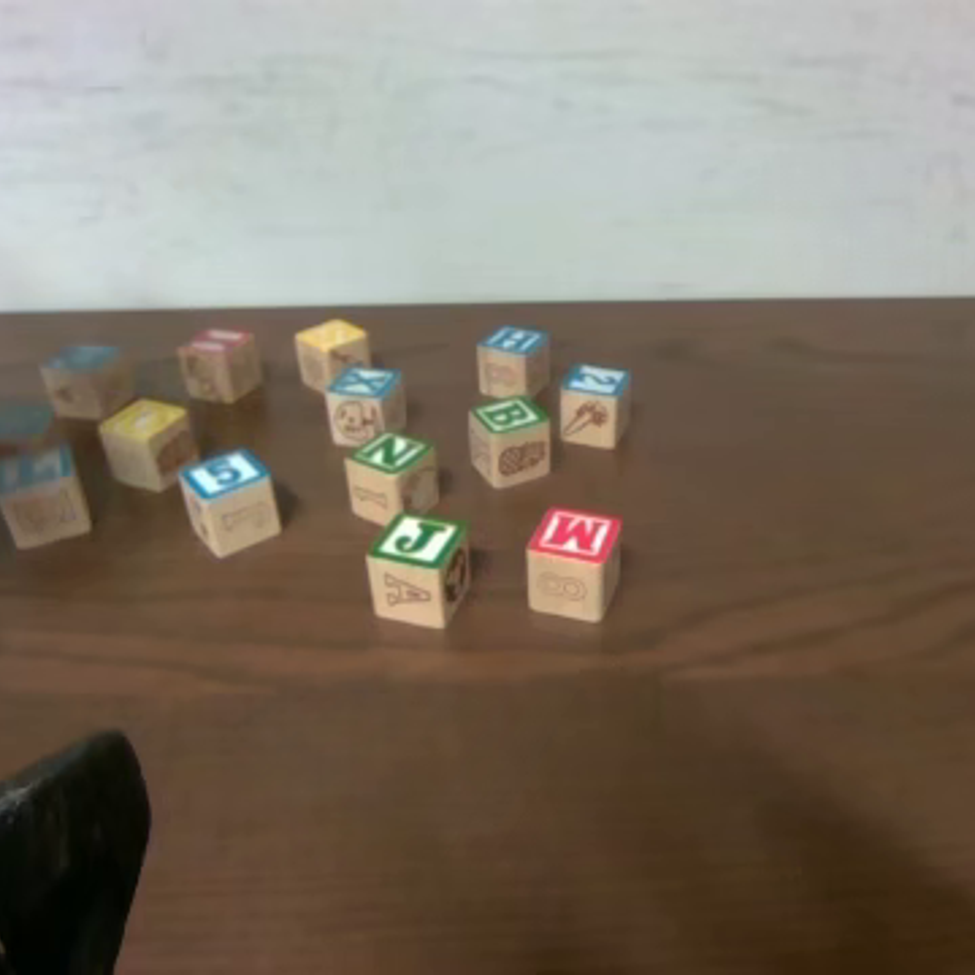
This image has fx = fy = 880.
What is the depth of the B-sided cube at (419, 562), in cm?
33.9
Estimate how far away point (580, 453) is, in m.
0.45
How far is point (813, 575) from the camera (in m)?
0.37
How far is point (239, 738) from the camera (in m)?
0.30
